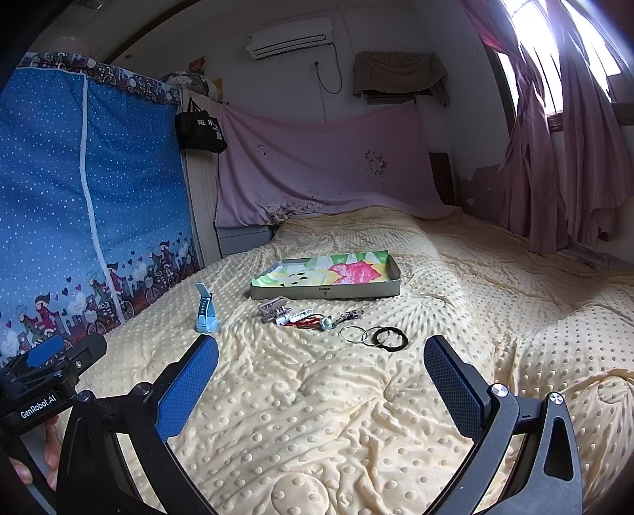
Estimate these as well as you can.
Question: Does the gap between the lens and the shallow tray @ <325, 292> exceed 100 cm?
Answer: No

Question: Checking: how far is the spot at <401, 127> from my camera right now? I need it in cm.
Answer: 167.5 cm

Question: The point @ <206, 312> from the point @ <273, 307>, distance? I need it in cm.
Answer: 13.6 cm

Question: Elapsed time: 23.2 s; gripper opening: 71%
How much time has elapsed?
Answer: 23.2 s

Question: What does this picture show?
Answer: It shows a gripper in front of a bed with a printed shallow box and several small items lying on the cover.

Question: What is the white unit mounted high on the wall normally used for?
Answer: It is an air conditioner, used to cool the air in a room.

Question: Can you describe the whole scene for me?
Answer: A bed with a cream, dotted cover holds a shallow box with a colorful print and a few small items, including black and silvery rings. Black gripper jaws with blue pads reach in from the bottom of the view. Around the bed are a blue patterned fabric panel, a pinkish-purple cloth, an air conditioner on the wall and a window with curtains.

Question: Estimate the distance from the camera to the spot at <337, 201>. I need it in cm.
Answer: 159.7 cm

